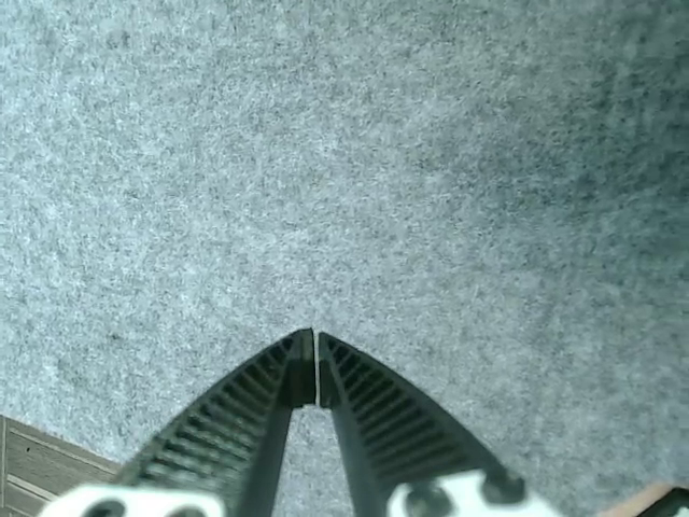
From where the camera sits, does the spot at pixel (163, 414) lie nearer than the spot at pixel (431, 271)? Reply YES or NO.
NO

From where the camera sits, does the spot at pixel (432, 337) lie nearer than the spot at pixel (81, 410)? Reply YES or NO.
YES

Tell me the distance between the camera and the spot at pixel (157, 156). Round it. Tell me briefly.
That's 25 cm.

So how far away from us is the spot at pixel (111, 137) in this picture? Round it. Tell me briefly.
I'd say 26 cm.

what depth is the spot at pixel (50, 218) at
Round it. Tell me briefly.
About 28 cm.

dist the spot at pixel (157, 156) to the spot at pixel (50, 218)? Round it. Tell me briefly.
It comes to 8 cm.

